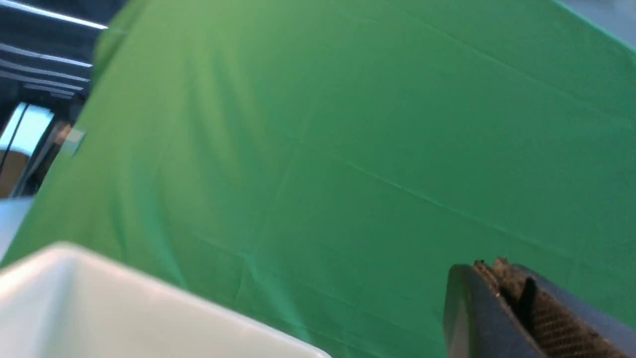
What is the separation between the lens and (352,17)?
652 millimetres

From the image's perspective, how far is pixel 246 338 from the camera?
1.877ft

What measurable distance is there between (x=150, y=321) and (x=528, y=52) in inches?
25.75

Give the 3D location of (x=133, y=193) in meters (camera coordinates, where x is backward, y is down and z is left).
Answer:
(-0.637, 0.012, 0.263)

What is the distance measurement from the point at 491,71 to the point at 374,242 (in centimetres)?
30.9

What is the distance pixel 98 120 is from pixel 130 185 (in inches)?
3.93

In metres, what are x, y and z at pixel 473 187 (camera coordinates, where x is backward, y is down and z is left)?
(-0.685, 0.005, -0.234)

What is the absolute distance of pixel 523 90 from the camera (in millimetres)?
679

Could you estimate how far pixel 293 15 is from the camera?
64.6cm

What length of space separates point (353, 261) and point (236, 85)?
1.025 feet

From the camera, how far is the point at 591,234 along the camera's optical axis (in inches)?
27.87

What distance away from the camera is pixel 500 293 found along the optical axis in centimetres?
9.7

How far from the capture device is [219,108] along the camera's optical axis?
2.123 feet

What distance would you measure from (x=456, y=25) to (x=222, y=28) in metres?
0.341

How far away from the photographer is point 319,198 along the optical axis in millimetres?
669

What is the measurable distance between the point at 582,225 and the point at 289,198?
0.459 meters

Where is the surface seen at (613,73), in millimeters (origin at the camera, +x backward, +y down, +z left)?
(-702, -173, -459)

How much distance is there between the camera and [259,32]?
64.2 centimetres
